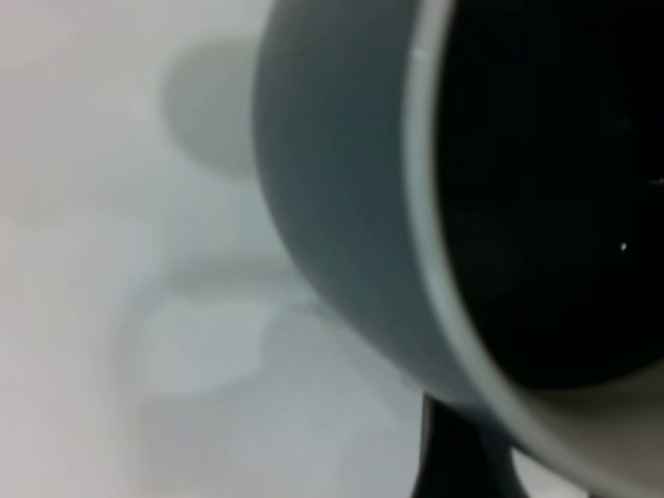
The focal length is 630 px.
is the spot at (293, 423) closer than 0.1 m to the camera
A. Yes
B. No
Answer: B
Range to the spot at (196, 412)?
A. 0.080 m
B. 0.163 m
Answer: B
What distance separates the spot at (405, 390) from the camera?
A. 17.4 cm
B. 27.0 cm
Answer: A
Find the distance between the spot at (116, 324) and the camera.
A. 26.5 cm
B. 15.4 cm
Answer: B
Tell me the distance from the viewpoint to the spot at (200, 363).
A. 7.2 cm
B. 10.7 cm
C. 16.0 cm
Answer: C
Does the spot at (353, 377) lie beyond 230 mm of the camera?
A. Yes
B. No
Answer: B
